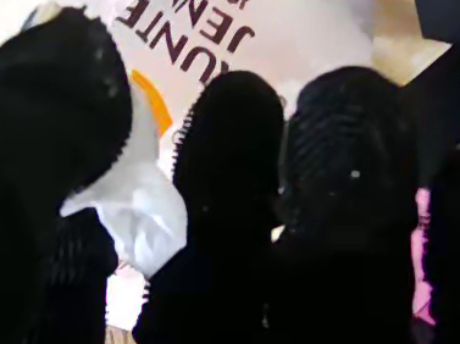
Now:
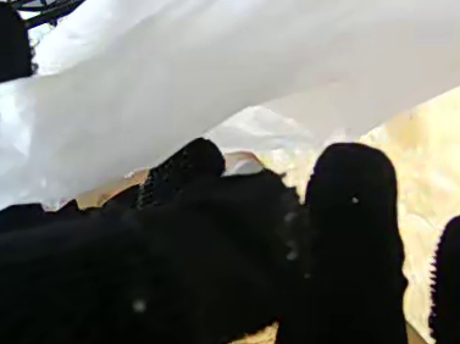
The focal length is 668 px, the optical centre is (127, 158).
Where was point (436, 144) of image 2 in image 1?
hidden
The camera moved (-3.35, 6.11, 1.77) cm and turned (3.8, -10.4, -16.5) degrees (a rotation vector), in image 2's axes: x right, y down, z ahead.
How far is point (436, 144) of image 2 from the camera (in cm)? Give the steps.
Match in image 1: hidden, so can't triangulate
Estimated depth ≈ 44.4 cm
